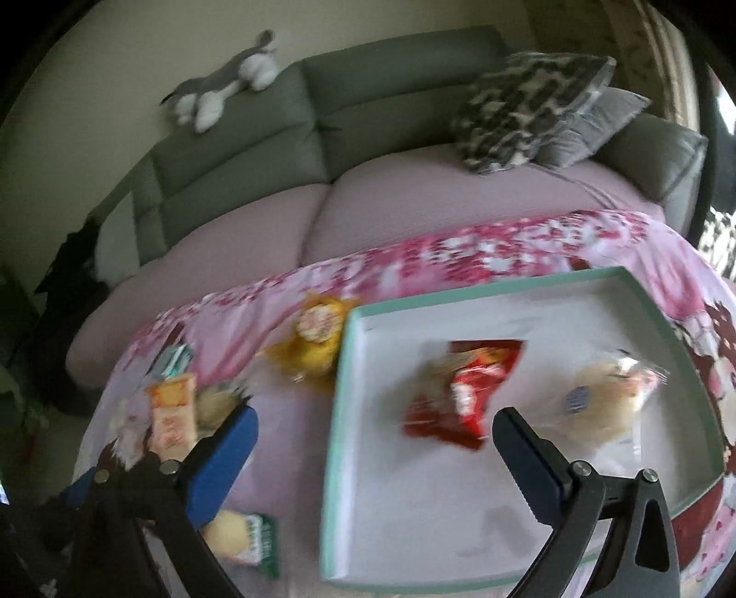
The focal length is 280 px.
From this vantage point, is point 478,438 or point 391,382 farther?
point 391,382

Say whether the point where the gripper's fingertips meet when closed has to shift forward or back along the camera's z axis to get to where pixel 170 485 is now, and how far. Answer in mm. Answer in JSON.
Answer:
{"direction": "back", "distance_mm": 76}

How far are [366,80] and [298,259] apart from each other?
2.403 ft

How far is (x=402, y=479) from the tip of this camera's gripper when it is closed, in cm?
8.6

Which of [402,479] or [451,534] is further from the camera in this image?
[402,479]

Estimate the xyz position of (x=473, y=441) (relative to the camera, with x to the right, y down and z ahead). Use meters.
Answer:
(0.058, 0.068, 0.146)

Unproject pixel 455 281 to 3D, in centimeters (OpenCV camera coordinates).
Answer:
(8.9, -4.6, 29.4)

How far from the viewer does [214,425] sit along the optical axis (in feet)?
0.782

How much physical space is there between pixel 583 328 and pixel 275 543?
0.315 m

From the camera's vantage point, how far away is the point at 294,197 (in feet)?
2.540

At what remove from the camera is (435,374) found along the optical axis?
0.570ft

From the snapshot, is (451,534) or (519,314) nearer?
(451,534)

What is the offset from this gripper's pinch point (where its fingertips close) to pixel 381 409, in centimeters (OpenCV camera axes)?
(0.6, 3.1, 8.9)

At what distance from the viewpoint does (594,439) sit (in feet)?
0.391

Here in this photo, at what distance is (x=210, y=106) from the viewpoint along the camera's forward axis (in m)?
0.689

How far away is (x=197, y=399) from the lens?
254 mm

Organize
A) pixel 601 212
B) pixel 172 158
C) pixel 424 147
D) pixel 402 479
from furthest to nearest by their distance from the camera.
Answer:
pixel 172 158 → pixel 424 147 → pixel 601 212 → pixel 402 479

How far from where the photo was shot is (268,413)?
0.246 m

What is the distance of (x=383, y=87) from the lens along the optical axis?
2.303 ft

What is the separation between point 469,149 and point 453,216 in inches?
8.29

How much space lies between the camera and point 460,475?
16.5 centimetres

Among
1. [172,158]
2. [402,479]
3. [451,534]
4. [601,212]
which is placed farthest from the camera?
[172,158]

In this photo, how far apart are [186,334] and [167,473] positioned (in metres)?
0.393

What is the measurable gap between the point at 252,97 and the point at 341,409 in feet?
3.655

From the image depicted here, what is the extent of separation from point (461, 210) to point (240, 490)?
458 millimetres

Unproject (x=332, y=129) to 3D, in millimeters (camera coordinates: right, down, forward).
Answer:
(-136, -654, 777)

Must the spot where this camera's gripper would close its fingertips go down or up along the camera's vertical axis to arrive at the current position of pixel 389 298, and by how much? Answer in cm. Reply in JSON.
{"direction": "up", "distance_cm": 6.4}
